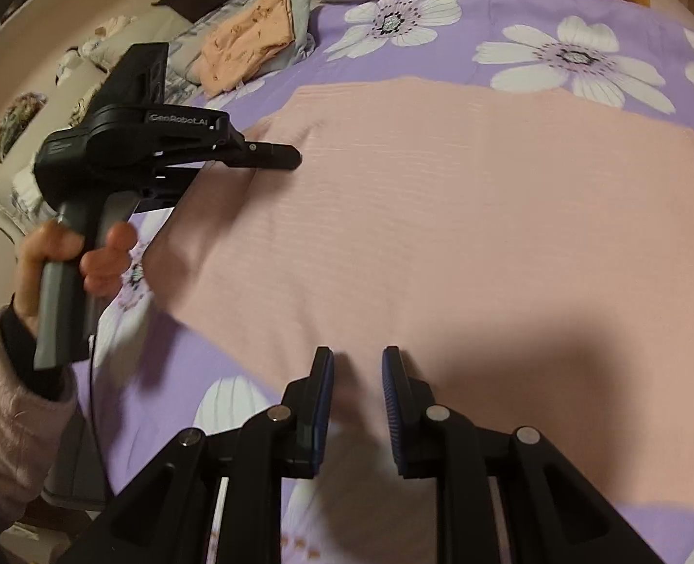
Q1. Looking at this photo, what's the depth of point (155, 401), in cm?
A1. ~16.6 cm.

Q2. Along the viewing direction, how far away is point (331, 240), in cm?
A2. ~16.5 cm.

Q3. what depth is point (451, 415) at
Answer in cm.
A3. ~7.5 cm.

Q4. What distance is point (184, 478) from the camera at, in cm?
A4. ~5.1 cm.

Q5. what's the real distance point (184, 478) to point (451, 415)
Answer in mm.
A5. ~73 mm.

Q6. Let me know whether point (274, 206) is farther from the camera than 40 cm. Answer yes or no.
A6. No.

